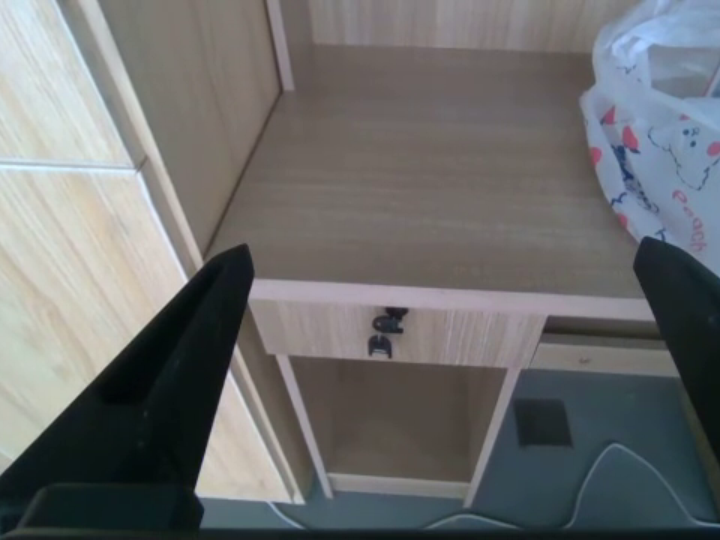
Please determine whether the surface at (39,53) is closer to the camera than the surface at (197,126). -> yes
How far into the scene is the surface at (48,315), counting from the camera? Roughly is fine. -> 51 cm
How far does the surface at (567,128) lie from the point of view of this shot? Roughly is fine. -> 57 cm
